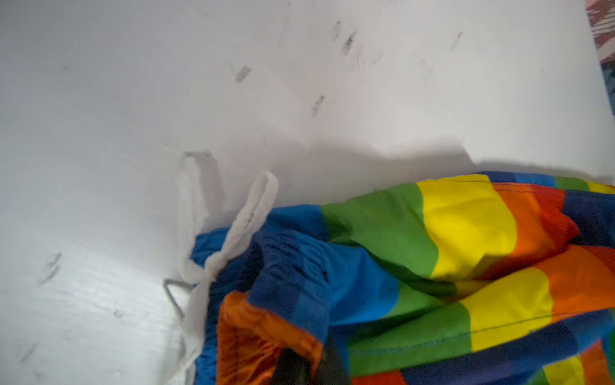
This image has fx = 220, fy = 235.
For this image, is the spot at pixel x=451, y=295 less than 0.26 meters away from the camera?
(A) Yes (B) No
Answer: A
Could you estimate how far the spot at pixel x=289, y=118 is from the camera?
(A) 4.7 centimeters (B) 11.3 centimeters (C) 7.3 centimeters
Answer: B
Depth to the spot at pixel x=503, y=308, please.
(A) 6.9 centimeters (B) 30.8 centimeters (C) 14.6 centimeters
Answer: C
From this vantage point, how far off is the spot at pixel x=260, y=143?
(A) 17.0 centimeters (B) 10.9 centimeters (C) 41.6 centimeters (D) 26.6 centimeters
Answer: B
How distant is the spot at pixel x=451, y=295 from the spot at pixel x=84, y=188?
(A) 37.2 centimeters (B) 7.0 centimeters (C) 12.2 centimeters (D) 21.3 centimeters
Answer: D
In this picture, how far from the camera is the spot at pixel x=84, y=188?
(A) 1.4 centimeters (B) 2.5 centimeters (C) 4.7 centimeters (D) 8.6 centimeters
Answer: D
